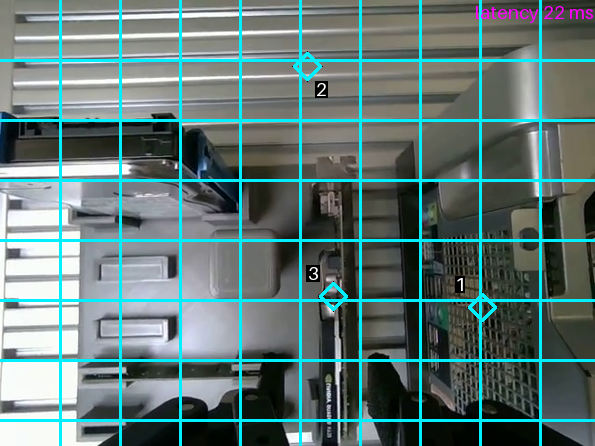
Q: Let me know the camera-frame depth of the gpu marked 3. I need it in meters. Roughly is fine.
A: 0.22m
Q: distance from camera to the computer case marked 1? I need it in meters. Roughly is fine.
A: 0.19m
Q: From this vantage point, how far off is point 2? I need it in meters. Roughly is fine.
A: 0.31m
